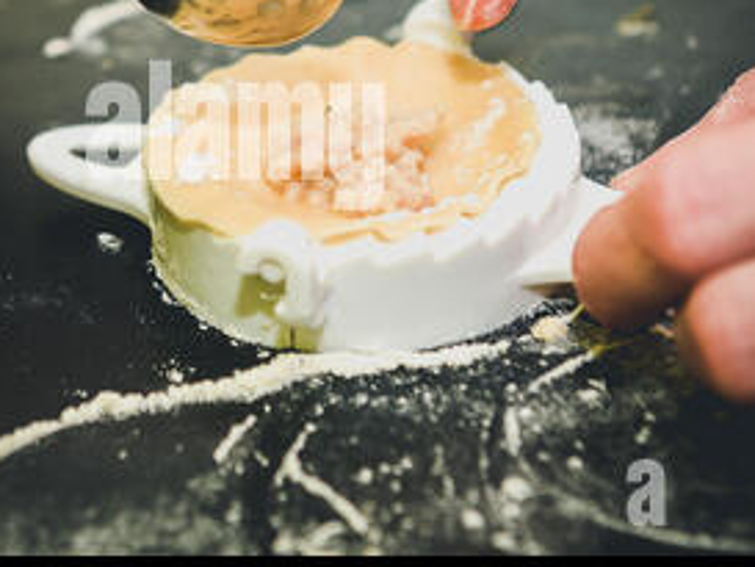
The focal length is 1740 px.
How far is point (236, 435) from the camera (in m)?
0.33
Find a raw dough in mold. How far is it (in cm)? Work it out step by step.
Location: (377, 253)
Edge pixels: (40, 175), (609, 192)
Size in pixels = √((609 - 40)² + (192 - 175)²) = 569 px
True size ≈ 11.0 cm
Depth = focal length · true size / size in pixels = 1740 · 11.0 / 569 = 33.6 cm
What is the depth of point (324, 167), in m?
0.35
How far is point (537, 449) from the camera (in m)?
0.32
